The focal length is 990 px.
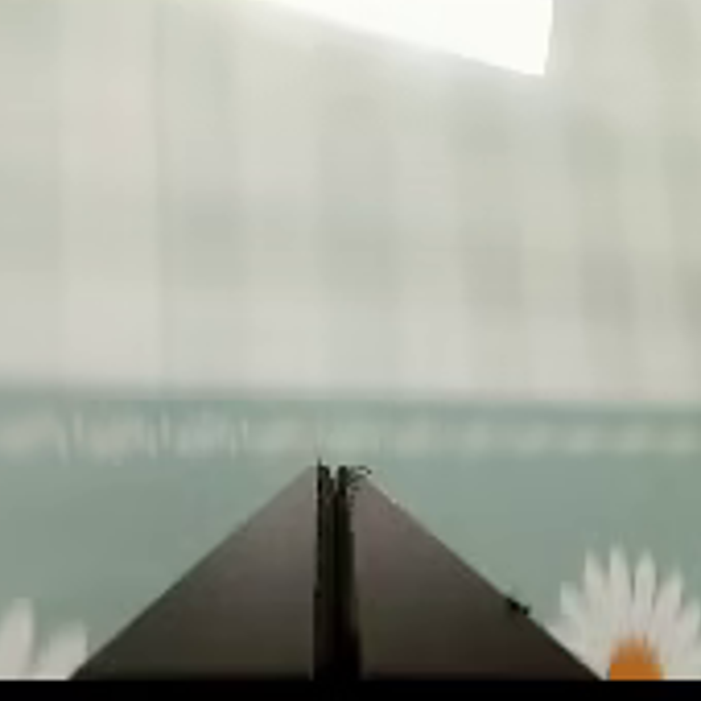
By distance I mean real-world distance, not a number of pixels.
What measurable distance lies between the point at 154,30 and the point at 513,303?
21.5 cm

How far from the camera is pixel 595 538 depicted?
498 millimetres

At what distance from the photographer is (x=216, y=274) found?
0.414 meters

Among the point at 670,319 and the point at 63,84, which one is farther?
the point at 670,319

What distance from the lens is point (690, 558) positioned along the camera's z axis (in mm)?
529

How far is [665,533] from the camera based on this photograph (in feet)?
1.718

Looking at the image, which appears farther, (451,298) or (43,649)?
(451,298)

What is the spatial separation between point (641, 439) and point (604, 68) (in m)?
0.212

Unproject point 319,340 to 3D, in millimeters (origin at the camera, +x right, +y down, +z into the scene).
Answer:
(-14, -5, 435)

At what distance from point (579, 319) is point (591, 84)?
0.457ft

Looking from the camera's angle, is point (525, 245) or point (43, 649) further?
point (525, 245)

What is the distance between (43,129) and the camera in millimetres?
383

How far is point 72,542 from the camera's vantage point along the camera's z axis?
36.4 cm

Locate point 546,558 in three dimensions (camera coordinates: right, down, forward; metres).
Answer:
(0.095, 0.101, 0.479)

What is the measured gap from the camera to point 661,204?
22.54 inches

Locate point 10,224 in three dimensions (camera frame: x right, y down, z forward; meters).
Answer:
(-0.128, -0.047, 0.371)

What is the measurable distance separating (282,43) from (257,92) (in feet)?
0.097

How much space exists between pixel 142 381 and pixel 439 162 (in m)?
0.191

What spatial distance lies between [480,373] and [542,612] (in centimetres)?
11.8

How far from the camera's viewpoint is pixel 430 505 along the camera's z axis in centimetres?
45.0

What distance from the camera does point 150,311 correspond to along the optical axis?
396 millimetres
